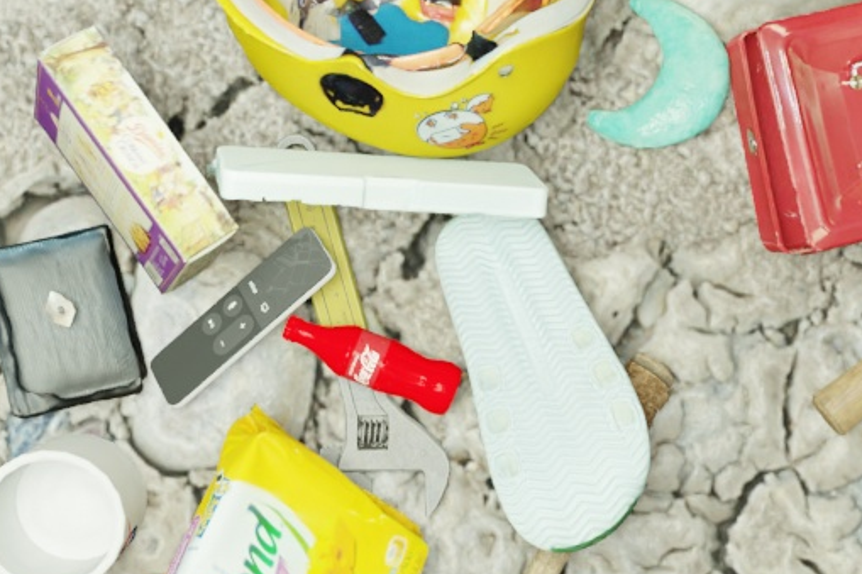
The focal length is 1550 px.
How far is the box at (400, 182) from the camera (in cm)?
97.1
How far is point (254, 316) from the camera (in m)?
1.02
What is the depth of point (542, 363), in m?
0.98
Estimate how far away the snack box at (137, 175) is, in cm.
96.6
